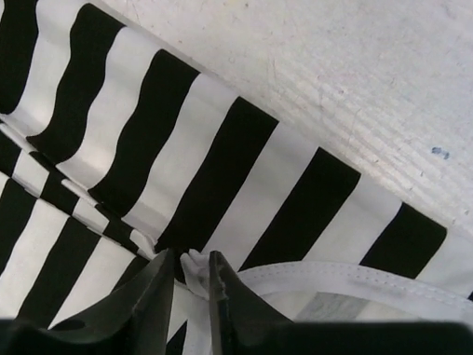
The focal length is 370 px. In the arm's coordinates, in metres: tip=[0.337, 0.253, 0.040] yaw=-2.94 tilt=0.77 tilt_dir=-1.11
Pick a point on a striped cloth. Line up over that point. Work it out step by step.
Striped cloth: at (74, 153)
Where the gripper would land: (201, 251)
Gap right in the image ≈ -0.066 m
Gap up in the image ≈ 0.044 m
Image right, in the arm's axes = (cos(yaw), sin(yaw)) = (cos(-2.94), sin(-2.94)) = (-0.980, -0.200)
Image up, in the arm's axes = (-sin(yaw), cos(yaw)) = (0.200, -0.980)
Move = gap right × image right + gap up × image up = -0.066 × (-0.980, -0.200) + 0.044 × (0.200, -0.980) = (0.073, -0.030) m
Target = tip + move = (0.337, 0.253) + (0.073, -0.030) = (0.410, 0.223) m
Length of the move = √(0.073² + (-0.030)²) = 0.079 m
Lined up before the move (within 0.02 m)? 0.079 ≥ 0.02, so no
